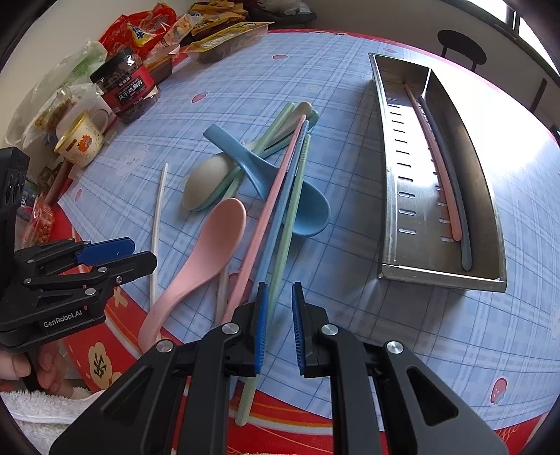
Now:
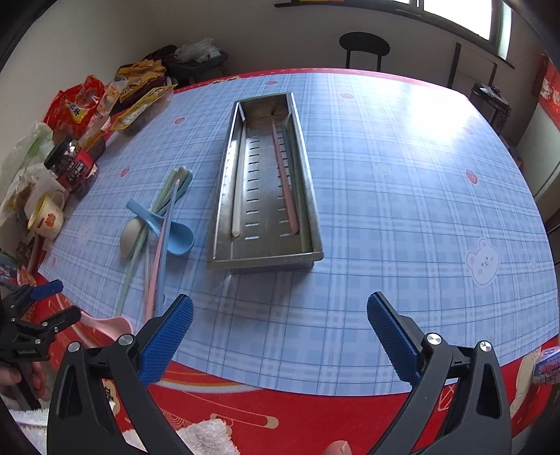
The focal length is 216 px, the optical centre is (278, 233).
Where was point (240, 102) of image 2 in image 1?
[376, 56]
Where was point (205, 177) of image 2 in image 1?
[333, 127]
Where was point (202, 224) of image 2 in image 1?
[334, 191]
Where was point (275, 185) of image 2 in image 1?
[429, 169]
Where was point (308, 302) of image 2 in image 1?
[455, 332]
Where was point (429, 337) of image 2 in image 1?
on the gripper
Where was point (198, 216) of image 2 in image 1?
[326, 176]
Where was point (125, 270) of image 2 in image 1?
[185, 229]
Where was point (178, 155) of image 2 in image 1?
[284, 91]
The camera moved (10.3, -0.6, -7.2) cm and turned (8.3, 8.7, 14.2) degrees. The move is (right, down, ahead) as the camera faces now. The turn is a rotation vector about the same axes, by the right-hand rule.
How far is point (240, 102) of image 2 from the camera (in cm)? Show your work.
Match in image 1: (376, 56)
Lens distortion: too large to triangulate
Depth ≈ 30.7 cm
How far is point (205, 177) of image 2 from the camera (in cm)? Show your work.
Match in image 1: (333, 127)
Lens distortion: too large to triangulate
Depth ≈ 28.4 cm
